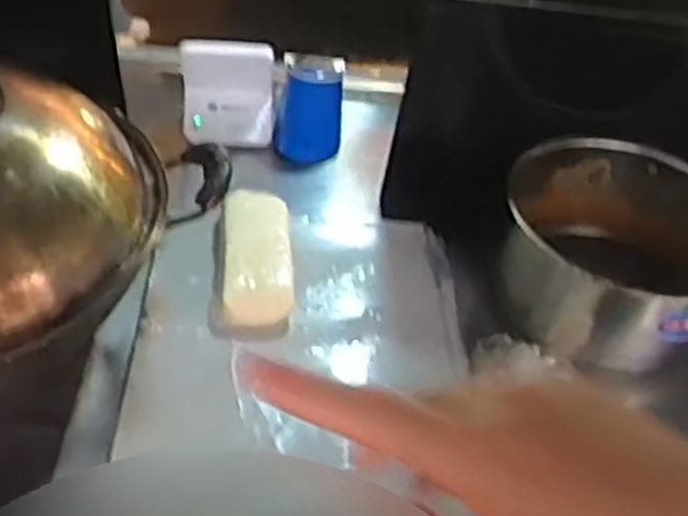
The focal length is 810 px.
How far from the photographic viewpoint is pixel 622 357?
0.794 metres

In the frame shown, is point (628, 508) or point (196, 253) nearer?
point (628, 508)

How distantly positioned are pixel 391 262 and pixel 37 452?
40.4cm

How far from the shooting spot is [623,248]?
0.880 metres

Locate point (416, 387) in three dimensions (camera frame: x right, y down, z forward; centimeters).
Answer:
(7.2, 12.9, 79.7)

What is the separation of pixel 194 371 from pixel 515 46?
0.532 m

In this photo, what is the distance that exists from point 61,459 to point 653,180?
0.661 metres

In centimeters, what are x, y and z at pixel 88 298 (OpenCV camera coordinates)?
(-19.7, 3.1, 62.0)

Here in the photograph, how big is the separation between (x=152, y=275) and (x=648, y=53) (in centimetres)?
66.1

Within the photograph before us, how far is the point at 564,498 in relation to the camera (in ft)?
0.829

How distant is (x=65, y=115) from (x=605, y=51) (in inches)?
29.61

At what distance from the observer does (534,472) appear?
0.253m

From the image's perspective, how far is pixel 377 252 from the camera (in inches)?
35.46

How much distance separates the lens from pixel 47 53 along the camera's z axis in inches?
42.90

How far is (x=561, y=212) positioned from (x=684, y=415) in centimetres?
25.9

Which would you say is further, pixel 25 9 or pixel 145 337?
pixel 25 9

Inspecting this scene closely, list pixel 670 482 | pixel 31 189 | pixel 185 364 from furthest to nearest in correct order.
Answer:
1. pixel 185 364
2. pixel 31 189
3. pixel 670 482

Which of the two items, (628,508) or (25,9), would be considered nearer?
(628,508)

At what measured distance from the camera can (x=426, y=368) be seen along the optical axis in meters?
0.809

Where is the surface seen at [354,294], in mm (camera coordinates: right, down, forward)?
(11, 39, 851)

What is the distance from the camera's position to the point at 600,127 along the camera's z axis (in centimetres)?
120.7

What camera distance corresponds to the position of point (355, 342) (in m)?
0.815

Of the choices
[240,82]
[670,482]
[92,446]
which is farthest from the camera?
[240,82]
